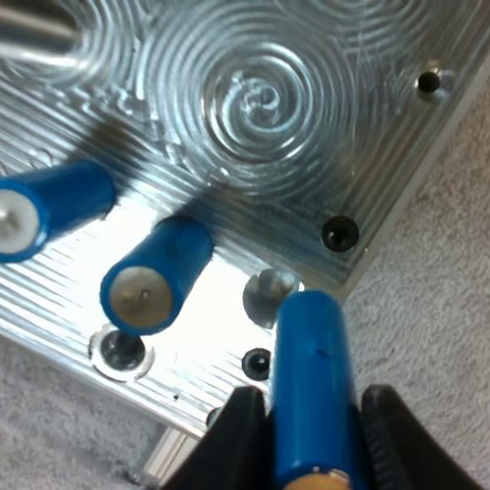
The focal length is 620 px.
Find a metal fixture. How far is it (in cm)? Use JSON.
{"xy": [262, 92], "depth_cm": 16.7}
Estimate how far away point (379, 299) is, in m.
0.239
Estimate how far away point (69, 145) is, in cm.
17.2
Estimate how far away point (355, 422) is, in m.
0.103
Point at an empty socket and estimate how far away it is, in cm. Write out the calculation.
Pixel: (270, 292)
Edges: (250, 318), (281, 270)
Apparent span = sqrt((281 - 250)^2 + (318 - 270)^2) = 57 px
Real span: about 1.7 cm
Distance from the camera = focal length * real span / apparent span = 620 * 1.7 / 57 = 18.5 cm
